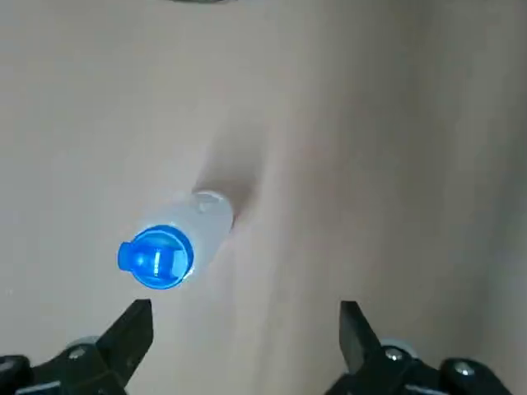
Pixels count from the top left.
Along the gripper's forward direction, how far do the fingertips have left to the blue cap @ (154, 256), in centimetres? Format: JSON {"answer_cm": 13.6}
